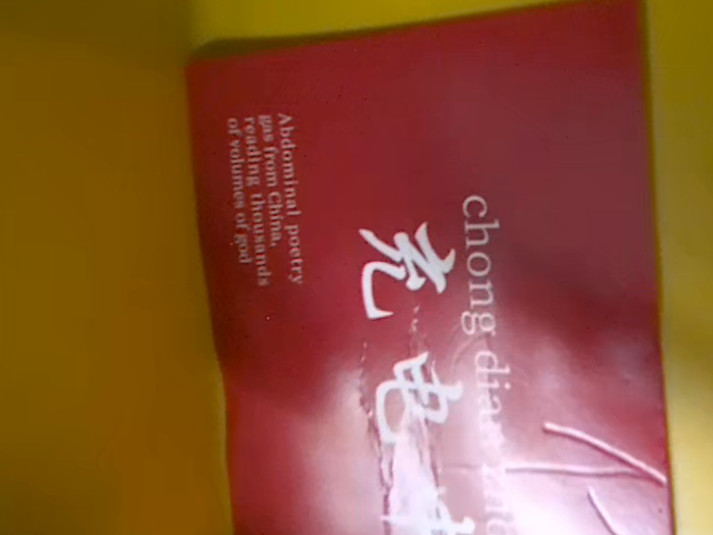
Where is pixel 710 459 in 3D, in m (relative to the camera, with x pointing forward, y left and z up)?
(0.132, -0.063, -0.031)

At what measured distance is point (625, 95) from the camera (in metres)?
0.13

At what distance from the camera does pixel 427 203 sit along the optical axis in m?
0.15

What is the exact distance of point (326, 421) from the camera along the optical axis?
16.2 centimetres

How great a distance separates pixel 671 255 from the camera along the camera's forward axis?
0.424ft

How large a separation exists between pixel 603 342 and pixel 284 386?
0.07 meters

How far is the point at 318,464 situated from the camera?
0.16 metres

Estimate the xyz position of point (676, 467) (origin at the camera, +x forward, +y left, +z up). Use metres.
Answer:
(0.134, -0.058, -0.033)

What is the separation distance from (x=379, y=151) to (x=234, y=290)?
1.75 inches

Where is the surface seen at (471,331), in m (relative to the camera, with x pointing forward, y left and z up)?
(0.145, -0.023, -0.011)

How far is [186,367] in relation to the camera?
0.545ft

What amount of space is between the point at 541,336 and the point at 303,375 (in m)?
0.05

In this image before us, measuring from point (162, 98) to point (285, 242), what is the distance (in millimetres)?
38

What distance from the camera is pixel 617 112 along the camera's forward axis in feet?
0.42

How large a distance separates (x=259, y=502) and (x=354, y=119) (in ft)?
0.27

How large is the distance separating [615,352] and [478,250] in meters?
0.03

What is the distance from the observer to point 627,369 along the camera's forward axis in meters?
0.14

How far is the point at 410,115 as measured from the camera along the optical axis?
145mm
